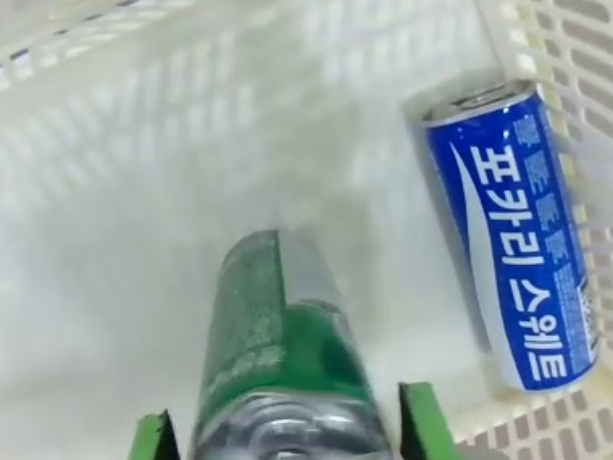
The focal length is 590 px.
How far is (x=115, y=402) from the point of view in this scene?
0.275 meters

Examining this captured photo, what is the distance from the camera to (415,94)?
25.3cm

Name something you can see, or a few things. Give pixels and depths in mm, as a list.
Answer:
- green can (275, 360): 130 mm

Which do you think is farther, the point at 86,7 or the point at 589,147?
the point at 589,147

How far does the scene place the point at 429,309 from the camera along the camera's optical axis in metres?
0.277

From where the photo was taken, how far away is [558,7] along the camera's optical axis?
20.0 cm

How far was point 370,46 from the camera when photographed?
24.5 cm

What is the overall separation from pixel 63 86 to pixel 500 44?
0.640 ft

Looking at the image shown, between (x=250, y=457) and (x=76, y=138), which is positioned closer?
(x=250, y=457)

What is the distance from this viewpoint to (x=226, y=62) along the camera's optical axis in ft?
0.792

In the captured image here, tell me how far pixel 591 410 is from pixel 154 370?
0.217 metres

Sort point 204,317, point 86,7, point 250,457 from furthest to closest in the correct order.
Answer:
point 204,317
point 86,7
point 250,457

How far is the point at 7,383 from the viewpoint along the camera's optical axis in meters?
0.267

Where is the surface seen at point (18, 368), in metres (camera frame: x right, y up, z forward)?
(-0.146, -0.070, 0.266)

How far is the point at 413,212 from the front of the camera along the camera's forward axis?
0.871 feet

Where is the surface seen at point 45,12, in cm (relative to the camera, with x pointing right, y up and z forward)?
(-7.1, 6.1, 14.4)

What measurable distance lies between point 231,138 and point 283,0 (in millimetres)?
64

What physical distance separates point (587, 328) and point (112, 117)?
22.8cm
